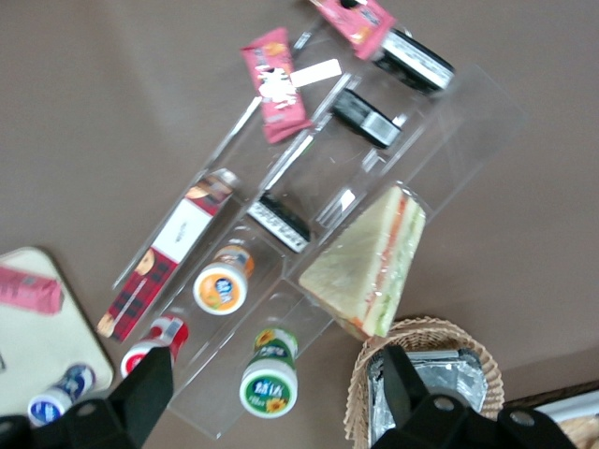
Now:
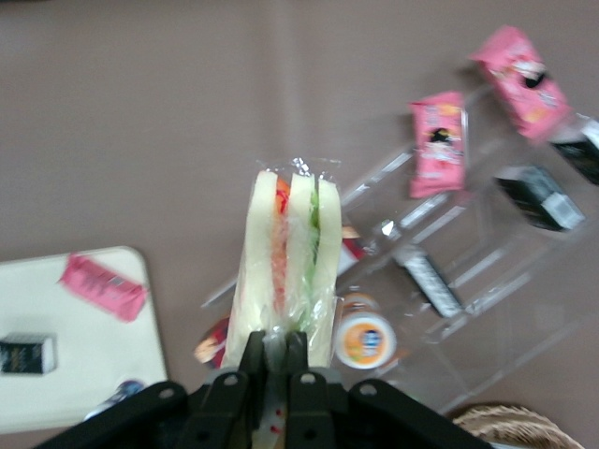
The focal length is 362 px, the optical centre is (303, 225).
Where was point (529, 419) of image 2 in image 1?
[430, 325]
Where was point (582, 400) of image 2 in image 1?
[480, 298]
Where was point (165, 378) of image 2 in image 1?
[104, 357]
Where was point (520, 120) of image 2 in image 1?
[350, 42]
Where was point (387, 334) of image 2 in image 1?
[236, 279]
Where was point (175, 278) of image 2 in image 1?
[84, 265]
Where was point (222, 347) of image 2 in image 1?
[119, 320]
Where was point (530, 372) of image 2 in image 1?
[429, 284]
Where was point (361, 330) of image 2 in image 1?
[213, 280]
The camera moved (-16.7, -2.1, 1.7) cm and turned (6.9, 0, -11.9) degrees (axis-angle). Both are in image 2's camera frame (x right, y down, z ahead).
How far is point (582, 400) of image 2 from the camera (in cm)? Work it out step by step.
In image 1: (480, 298)
Lens distortion: small
Without the rotation = (480, 298) rotated by (-6.9, 0, 11.9) degrees = (463, 381)
Parallax in x = 463 - 582 = -119 px
Pixels from centre = 463 - 303 = 160 px
Depth = (focal length * move right - pixels from centre * move ahead) / parallax = (362 * (-16.7) - 160 * 1.7) / (-119) = (-6045.4 - 272) / (-119) = -6317.4 / (-119) = 53.1 cm
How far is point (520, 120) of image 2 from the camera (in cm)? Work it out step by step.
In image 1: (350, 42)
Lens distortion: small
Without the rotation = (350, 42) rotated by (-6.9, 0, 11.9) degrees = (378, 106)
Parallax in x = 378 - 520 = -142 px
Pixels from centre = 378 - 303 = 75 px
Depth = (focal length * move right - pixels from centre * move ahead) / parallax = (362 * (-16.7) - 75 * 1.7) / (-142) = (-6045.4 - 127.5) / (-142) = -6172.9 / (-142) = 43.5 cm
